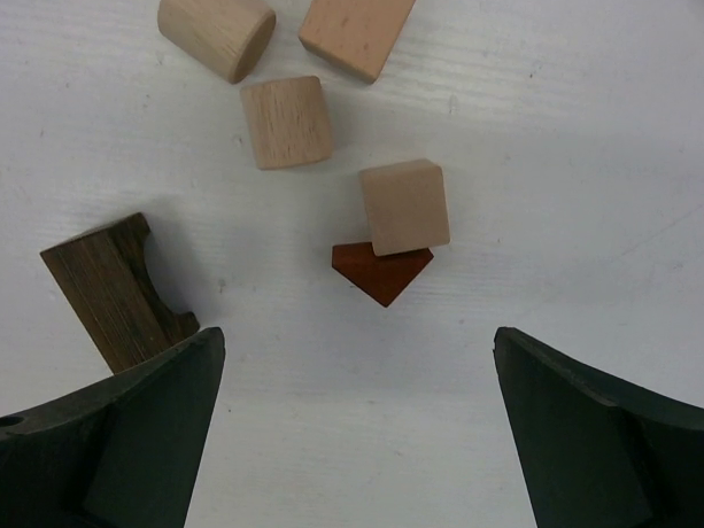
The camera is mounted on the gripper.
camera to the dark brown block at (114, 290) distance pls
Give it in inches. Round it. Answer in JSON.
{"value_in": 7}
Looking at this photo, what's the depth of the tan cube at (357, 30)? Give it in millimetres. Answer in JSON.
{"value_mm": 146}
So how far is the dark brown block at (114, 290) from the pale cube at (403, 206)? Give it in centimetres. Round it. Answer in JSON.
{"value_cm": 11}
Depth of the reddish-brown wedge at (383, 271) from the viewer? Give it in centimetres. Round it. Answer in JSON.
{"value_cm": 17}
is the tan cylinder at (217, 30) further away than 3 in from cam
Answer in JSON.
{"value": true}
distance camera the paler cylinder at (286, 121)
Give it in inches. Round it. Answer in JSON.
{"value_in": 6}
